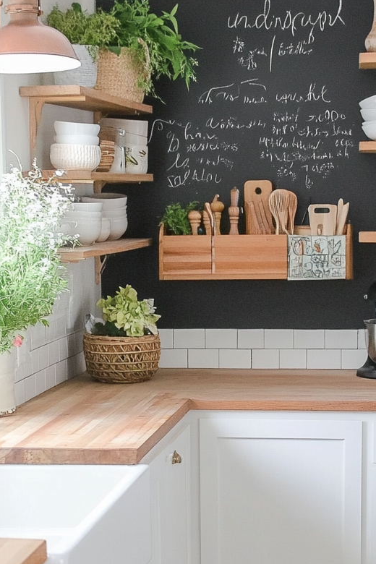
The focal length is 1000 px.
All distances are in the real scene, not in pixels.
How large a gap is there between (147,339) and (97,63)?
0.98 m

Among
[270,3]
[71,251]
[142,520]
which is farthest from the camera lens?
[270,3]

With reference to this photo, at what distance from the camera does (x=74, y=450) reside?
2.61m

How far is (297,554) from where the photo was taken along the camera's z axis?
10.8 ft

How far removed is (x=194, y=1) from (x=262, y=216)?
2.86 ft

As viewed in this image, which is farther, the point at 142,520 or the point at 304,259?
the point at 304,259

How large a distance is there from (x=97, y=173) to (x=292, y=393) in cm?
98

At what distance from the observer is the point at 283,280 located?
3.97 meters

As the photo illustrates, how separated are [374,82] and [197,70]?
0.69 meters

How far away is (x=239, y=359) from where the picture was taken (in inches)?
158

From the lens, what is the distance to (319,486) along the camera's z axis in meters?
3.27

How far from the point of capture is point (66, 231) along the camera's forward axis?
3391 mm

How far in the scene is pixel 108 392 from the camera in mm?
3453

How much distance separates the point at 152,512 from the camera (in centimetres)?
278

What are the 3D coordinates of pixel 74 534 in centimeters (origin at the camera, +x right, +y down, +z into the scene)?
(-23, 50, 199)

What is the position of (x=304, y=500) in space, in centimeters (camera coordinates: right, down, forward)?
(38, 73, 328)

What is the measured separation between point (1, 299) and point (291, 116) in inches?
61.3

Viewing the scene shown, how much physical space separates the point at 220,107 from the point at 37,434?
1704 millimetres

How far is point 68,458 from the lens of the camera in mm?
2616

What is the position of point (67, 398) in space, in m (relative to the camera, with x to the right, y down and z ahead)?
(-0.40, 0.39, 3.37)

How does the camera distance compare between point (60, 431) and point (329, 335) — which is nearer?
point (60, 431)

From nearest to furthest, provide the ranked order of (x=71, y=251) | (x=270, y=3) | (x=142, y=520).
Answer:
1. (x=142, y=520)
2. (x=71, y=251)
3. (x=270, y=3)
